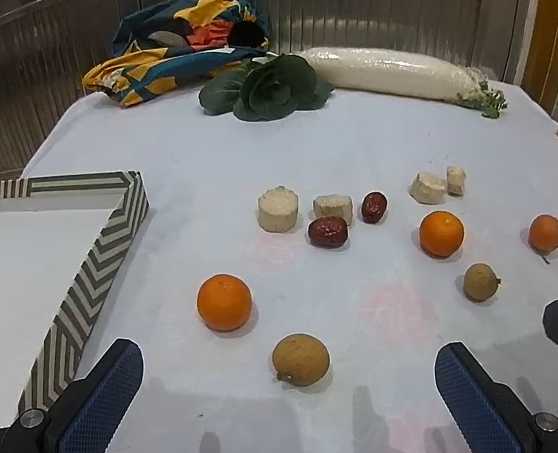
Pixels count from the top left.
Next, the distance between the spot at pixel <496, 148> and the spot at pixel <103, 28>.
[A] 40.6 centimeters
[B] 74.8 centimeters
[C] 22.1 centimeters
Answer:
[B]
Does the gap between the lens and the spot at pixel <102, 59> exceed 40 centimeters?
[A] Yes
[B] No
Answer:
[A]
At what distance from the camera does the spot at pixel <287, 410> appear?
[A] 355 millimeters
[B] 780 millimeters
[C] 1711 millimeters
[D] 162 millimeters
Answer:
[D]
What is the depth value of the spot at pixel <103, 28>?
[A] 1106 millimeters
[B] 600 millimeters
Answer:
[B]
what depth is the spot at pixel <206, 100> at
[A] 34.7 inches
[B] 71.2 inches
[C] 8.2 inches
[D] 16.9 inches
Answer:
[D]
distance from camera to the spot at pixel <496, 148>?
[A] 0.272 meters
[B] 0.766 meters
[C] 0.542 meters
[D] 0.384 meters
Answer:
[D]
